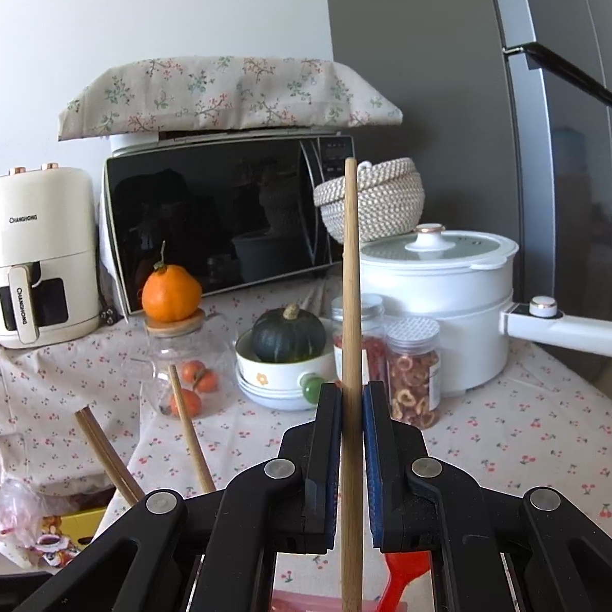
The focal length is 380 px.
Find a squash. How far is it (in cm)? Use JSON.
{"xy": [288, 335], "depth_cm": 47.3}
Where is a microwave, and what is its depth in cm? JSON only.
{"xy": [228, 205], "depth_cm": 59.2}
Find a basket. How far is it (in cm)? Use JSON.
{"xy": [391, 191], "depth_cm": 52.9}
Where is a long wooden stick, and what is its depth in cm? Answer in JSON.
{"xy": [351, 302], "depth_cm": 13.7}
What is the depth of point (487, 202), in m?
0.694
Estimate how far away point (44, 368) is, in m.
0.462
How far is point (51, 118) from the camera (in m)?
0.624
